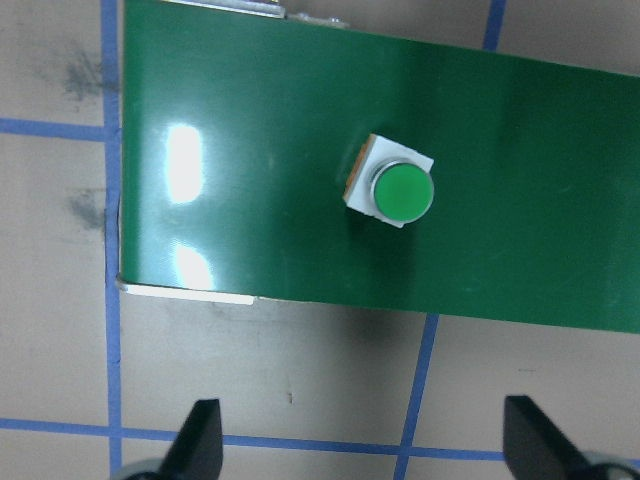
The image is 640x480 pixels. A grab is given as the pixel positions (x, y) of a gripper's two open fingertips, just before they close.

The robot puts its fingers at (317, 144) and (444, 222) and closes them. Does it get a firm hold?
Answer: Yes

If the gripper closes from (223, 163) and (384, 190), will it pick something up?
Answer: No

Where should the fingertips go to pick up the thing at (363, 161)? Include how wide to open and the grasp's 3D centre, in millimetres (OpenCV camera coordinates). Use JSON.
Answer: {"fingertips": [[335, 159], [435, 202]], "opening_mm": 60, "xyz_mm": [32, -30, 247]}

